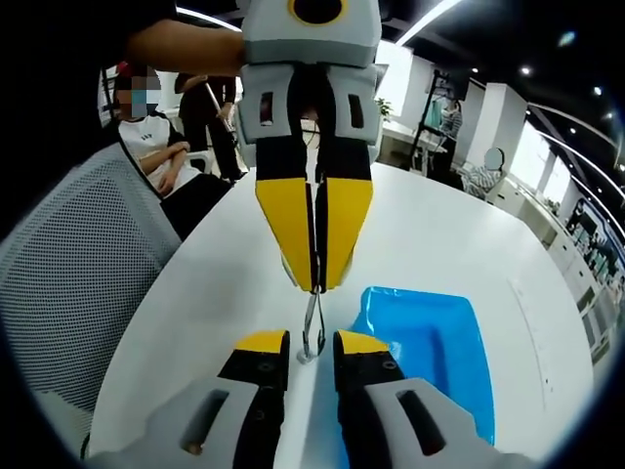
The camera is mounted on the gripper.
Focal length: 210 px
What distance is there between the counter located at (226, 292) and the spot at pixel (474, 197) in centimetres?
85.5 centimeters
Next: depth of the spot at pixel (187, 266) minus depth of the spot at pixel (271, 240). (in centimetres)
-5.6 centimeters
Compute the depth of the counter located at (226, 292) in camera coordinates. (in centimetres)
19.4 centimeters
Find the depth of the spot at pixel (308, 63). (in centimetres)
8.9 centimeters
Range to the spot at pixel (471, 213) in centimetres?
47.9 centimeters
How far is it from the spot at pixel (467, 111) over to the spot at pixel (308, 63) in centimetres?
466.1 centimeters
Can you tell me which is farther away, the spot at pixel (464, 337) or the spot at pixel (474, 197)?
the spot at pixel (474, 197)
